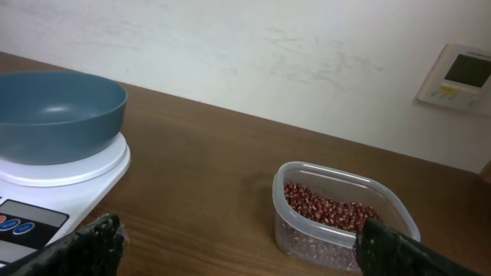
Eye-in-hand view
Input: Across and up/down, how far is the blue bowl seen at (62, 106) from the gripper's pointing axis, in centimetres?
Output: left: 27.2, down: 4.1
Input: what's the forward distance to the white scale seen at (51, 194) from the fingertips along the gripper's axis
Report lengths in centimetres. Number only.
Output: 14.5
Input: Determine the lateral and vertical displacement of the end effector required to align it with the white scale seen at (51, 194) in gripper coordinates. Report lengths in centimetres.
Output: left: 20.9, down: 9.7
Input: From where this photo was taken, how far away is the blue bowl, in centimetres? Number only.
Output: 36.9
